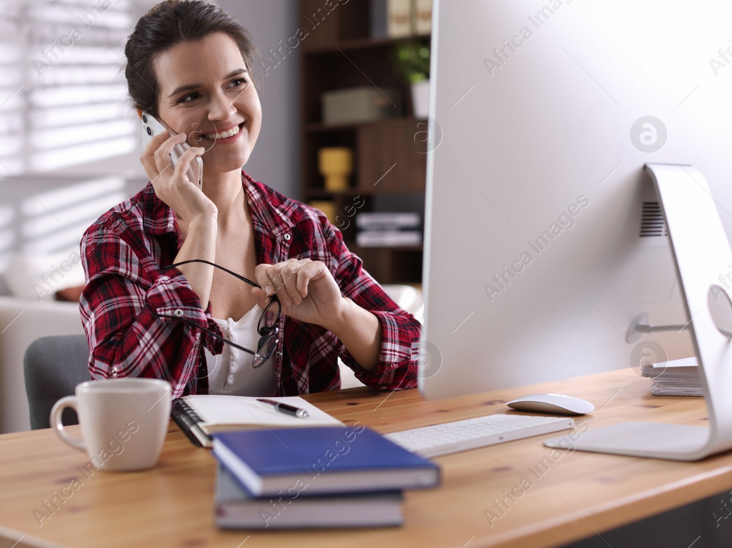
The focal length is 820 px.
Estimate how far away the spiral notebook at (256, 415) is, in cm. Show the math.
Endpoints: (181, 430), (340, 421)
Real size ≈ 19.5 cm
Apparent size = √((340 - 181)² + (430 - 421)²) = 159 px
Distance = focal length · real size / apparent size = 820 · 19.5 / 159 = 100.6 cm
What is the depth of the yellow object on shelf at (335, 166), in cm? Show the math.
Endpoints: (335, 147), (335, 191)
Real size ≈ 25.8 cm
Apparent size = 191 - 147 = 44 px
Distance = focal length · real size / apparent size = 820 · 25.8 / 44 = 480.8 cm
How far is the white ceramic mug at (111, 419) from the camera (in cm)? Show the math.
Endpoints: (50, 424), (168, 424)
Real size ≈ 12.1 cm
Apparent size = 168 - 50 = 118 px
Distance = focal length · real size / apparent size = 820 · 12.1 / 118 = 84.1 cm
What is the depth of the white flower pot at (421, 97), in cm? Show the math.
Endpoints: (420, 80), (420, 118)
Real size ≈ 19.5 cm
Apparent size = 118 - 80 = 38 px
Distance = focal length · real size / apparent size = 820 · 19.5 / 38 = 420.8 cm
